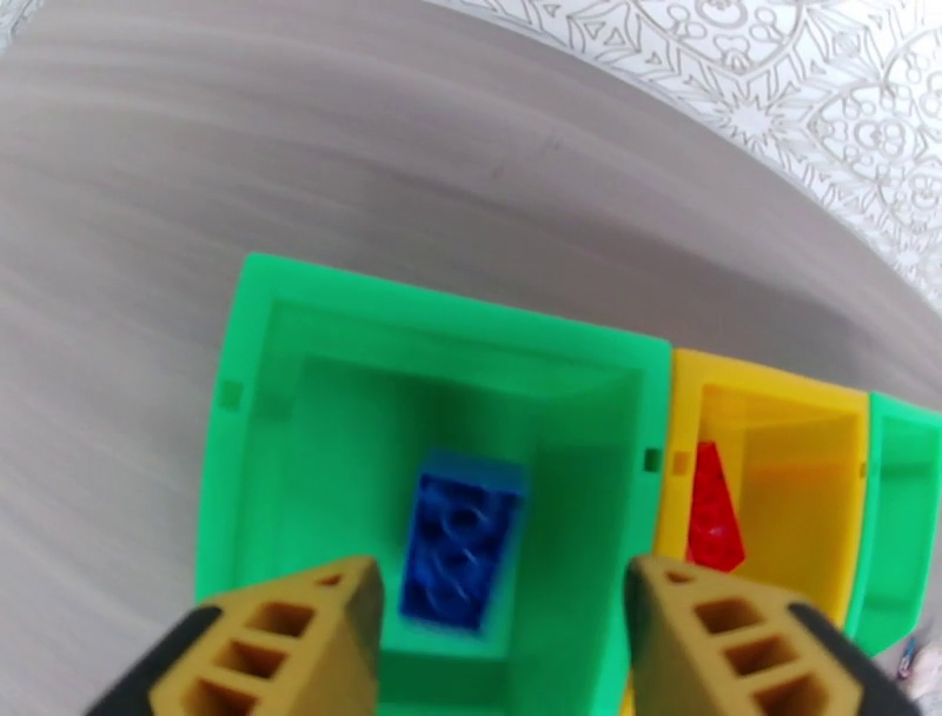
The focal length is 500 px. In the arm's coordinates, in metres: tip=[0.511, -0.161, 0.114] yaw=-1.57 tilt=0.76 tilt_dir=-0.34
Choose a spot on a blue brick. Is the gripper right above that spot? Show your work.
Blue brick: at (460, 548)
Where the gripper would land: (437, 537)
Gap right in the image ≈ 0.008 m
Gap up in the image ≈ -0.004 m
Image right, in the arm's axes = (cos(yaw), sin(yaw)) = (cos(-1.57), sin(-1.57)) = (0.001, -1.000)
Image up, in the arm's axes = (-sin(yaw), cos(yaw)) = (1.000, 0.001)
Move = gap right * image right + gap up * image up = 0.008 * (0.001, -1.000) + (-0.004) * (1.000, 0.001) = (-0.004, -0.008) m
New position = tip + move = (0.511, -0.161) + (-0.004, -0.008) = (0.507, -0.169) m
Distance to move = sqrt((-0.004)^2 + (-0.008)^2) = 0.009 m
Lined up (within 0.02 m)? 0.009 < 0.02, so yes
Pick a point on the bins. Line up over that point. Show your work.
Bins: at (448, 323)
Where the gripper would land: (437, 537)
Gap right in the image ≈ -0.007 m, ignoring height (the point only appears right of the landing spot because of the viewpoint)
Gap up in the image ≈ 0.058 m
Image right, in the arm's axes = (cos(yaw), sin(yaw)) = (cos(-1.57), sin(-1.57)) = (0.001, -1.000)
Image up, in the arm's axes = (-sin(yaw), cos(yaw)) = (1.000, 0.001)
Move = gap right * image right + gap up * image up = -0.007 * (0.001, -1.000) + 0.058 * (1.000, 0.001) = (0.058, 0.007) m
New position = tip + move = (0.511, -0.161) + (0.058, 0.007) = (0.569, -0.154) m
Distance to move = sqrt(0.058^2 + 0.007^2) = 0.058 m
Lined up to begin with (within 0.02 m)? 0.058 >= 0.02, so no
